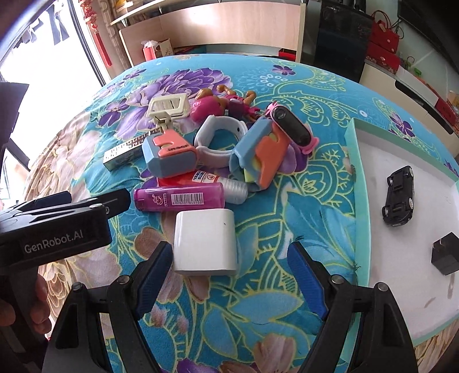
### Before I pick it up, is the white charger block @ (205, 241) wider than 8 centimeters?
No.

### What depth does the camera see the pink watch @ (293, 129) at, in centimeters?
The depth is 13.9 centimeters.

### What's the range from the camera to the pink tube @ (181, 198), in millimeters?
126 millimeters, roughly.

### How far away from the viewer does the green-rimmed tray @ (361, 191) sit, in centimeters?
Roughly 11.5 centimeters from the viewpoint.

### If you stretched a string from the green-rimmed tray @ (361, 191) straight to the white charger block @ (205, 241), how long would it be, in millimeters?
Looks like 128 millimeters.

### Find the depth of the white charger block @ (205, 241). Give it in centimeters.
Roughly 10.7 centimeters from the viewpoint.

